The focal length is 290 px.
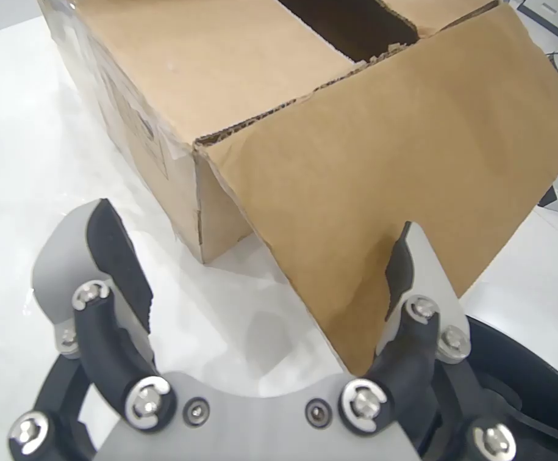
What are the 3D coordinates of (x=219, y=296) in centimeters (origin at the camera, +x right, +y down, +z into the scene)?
(-5.1, 5.6, 25.0)

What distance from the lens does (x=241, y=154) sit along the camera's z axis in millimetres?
118

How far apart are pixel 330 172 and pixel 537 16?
335.0 cm

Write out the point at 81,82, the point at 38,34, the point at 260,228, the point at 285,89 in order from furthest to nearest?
the point at 38,34 > the point at 81,82 > the point at 285,89 > the point at 260,228

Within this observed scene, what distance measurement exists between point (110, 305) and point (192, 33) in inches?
5.46

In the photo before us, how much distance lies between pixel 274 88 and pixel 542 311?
1.468 meters

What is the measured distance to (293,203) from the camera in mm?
124

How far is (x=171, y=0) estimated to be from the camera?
0.478 ft

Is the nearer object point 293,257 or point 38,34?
point 293,257

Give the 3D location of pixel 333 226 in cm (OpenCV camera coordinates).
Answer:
(2.4, -0.2, 13.1)

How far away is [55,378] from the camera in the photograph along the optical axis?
2.81 inches

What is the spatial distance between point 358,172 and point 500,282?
1.315 metres

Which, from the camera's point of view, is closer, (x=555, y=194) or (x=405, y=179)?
(x=405, y=179)

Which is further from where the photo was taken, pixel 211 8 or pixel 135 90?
pixel 211 8

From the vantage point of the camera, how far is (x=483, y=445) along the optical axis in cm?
6.7

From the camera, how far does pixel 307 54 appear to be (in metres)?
0.150

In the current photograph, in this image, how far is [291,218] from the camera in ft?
0.403

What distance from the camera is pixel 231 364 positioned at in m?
0.233

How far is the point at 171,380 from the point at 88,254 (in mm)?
42

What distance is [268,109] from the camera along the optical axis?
131 millimetres

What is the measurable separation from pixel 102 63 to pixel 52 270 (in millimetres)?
126

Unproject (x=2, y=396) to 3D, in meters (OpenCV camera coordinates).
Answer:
(-0.196, 0.119, 0.189)

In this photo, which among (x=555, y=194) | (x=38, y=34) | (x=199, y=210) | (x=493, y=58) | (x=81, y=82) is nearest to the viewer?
(x=199, y=210)
